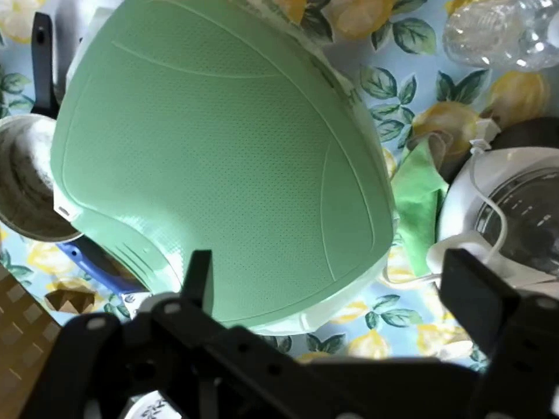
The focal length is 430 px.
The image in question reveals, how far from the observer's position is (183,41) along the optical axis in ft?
0.947

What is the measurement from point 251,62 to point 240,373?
0.824 feet

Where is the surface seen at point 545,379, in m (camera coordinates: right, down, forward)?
(0.051, 0.033, 0.086)

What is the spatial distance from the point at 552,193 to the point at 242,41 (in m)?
0.342

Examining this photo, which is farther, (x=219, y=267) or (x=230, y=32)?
(x=219, y=267)

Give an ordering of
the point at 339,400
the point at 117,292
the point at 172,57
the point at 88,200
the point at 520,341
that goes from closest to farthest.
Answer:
the point at 339,400 < the point at 520,341 < the point at 172,57 < the point at 88,200 < the point at 117,292

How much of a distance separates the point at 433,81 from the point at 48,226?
19.97 inches

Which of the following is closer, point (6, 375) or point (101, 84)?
point (101, 84)

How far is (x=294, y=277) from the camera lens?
344 millimetres

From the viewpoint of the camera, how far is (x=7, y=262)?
596 mm

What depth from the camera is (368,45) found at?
0.491 m

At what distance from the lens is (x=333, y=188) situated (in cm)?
32.4

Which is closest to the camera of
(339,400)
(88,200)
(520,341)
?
(339,400)

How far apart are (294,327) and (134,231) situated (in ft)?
0.519

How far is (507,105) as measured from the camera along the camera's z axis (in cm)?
51.2

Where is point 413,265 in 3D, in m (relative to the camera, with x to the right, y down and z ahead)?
(0.170, 0.072, 0.556)

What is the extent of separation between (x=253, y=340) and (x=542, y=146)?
1.642 feet

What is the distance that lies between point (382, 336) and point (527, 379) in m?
0.578

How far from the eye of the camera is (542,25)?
32.5cm

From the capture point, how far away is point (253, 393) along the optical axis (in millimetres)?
80

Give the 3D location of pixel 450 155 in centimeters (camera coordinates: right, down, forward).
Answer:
(20.0, -6.4, 51.9)

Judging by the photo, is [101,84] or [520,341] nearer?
[520,341]

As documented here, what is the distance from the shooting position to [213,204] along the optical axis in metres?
0.315
